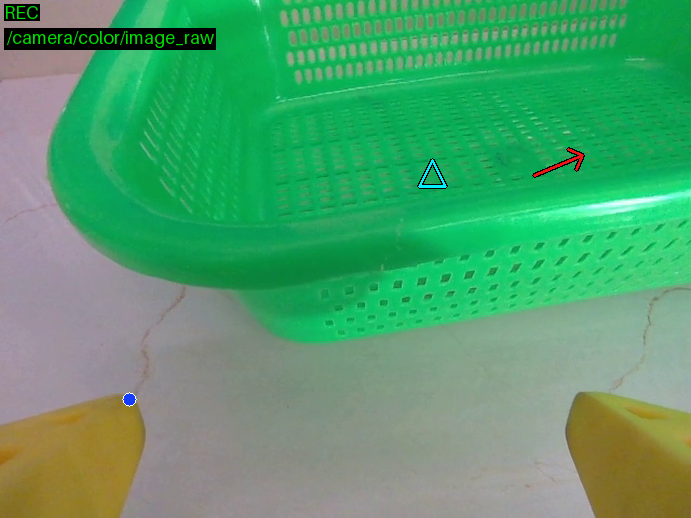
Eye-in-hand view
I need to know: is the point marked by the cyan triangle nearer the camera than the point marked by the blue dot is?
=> no
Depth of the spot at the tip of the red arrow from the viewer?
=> 243 mm
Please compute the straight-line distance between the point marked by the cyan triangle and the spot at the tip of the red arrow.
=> 88 mm
